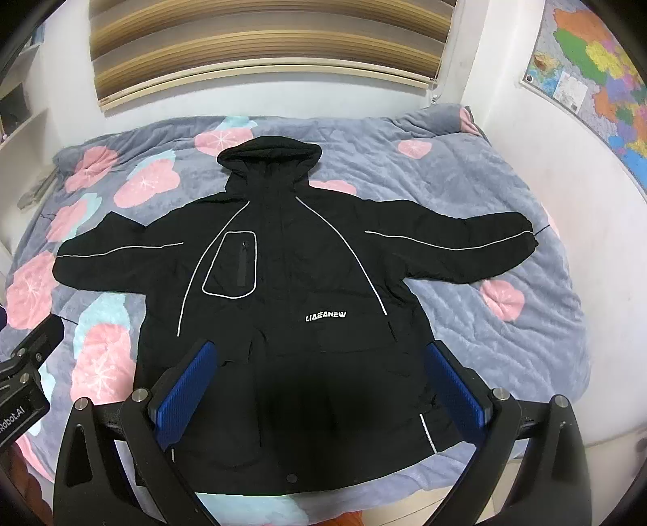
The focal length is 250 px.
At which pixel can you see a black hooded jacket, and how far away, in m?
[283,275], 0.466 m

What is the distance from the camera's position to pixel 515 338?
0.432 m

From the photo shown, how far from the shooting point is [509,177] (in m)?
0.578

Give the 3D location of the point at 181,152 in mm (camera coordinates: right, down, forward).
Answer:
(-475, -400, 683)

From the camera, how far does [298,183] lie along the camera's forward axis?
63.6cm

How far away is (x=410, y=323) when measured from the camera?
42.6cm

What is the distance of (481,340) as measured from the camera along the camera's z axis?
0.427 meters

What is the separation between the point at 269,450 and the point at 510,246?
2.246ft

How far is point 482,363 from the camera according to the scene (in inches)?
15.84

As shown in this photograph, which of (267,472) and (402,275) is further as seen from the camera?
(402,275)

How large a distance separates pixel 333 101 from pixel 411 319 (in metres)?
0.863

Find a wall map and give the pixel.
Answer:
[599,81]

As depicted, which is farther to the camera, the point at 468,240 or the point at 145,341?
the point at 468,240

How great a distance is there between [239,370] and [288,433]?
12.5 cm

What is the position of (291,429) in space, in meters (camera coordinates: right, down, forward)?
(-0.044, 0.227, 0.308)

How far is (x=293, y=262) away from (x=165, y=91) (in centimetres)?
86.6

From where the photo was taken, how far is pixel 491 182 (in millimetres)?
599

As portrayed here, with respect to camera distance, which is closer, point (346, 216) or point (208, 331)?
point (208, 331)

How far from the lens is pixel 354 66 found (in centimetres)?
68.4
